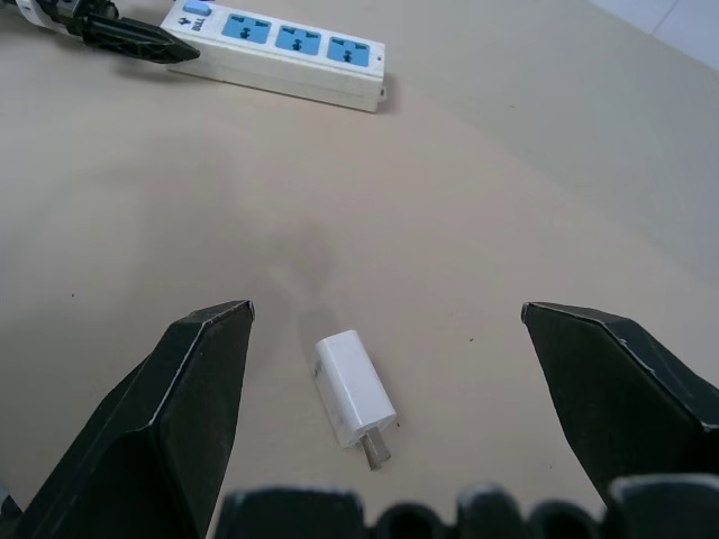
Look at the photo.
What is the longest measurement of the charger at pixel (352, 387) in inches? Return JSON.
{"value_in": 2.6}
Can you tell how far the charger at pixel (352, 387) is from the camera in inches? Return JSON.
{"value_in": 8.3}
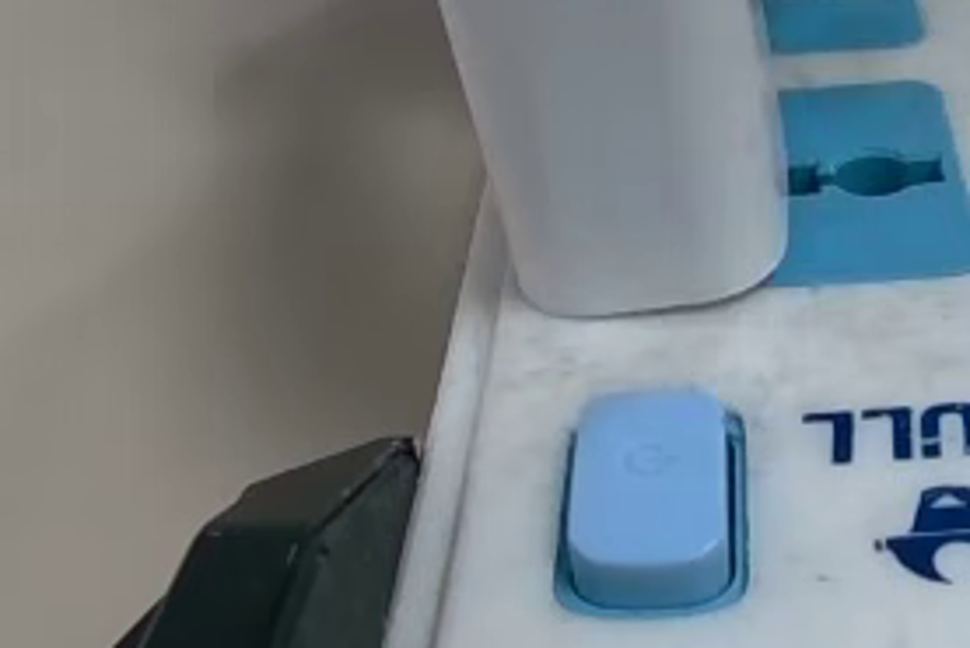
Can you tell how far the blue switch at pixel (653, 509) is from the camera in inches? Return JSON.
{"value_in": 3.5}
